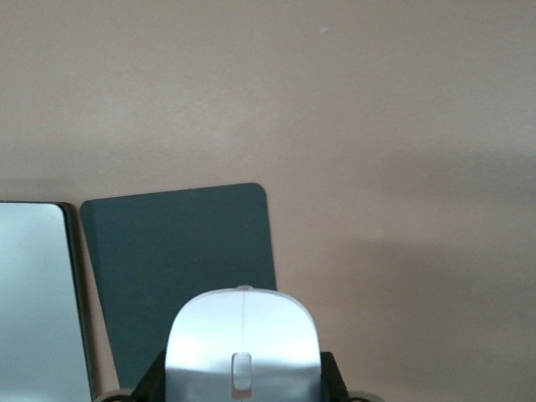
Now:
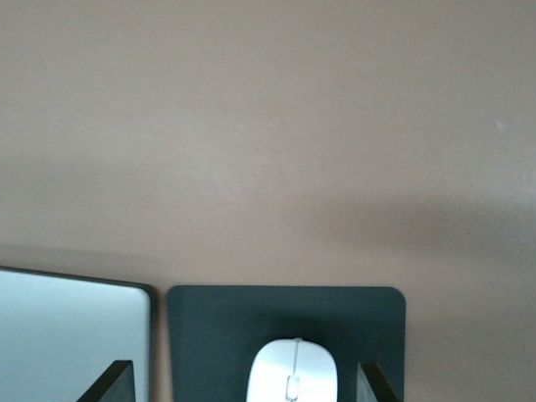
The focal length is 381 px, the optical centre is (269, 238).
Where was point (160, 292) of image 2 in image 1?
[75, 208]
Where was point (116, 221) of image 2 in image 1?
[31, 151]
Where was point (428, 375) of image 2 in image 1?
[292, 254]
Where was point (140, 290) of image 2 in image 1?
[56, 207]
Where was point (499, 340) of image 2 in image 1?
[345, 219]
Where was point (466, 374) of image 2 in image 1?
[322, 250]
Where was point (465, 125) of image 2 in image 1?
[295, 32]
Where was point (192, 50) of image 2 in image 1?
out of view
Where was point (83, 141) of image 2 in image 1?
out of view
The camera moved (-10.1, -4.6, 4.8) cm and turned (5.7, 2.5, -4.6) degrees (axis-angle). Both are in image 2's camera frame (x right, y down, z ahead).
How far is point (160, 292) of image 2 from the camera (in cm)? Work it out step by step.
In image 1: (75, 208)
Lens distortion: small
Corrected for the turn = (75, 208) rotated by (-5.7, -2.5, 4.6) degrees = (56, 229)
Parallax in x = 56 - 160 = -104 px
Pixels from centre = 56 - 269 = -213 px
Depth = (focal length * move right - pixels from centre * move ahead) / parallax = (381 * (-10.1) - (-213) * 4.8) / (-104) = (-3848.1 - (-1022.4)) / (-104) = -2825.7 / (-104) = 27.2 cm
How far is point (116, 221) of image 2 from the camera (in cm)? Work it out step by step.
In image 1: (31, 151)
Lens distortion: small
Corrected for the turn = (31, 151) rotated by (-5.7, -2.5, 4.6) degrees = (19, 169)
Parallax in x = 19 - 116 = -97 px
Pixels from centre = 19 - 269 = -250 px
Depth = (focal length * move right - pixels from centre * move ahead) / parallax = (381 * (-10.1) - (-250) * 4.8) / (-97) = (-3848.1 - (-1200)) / (-97) = -2648.1 / (-97) = 27.3 cm
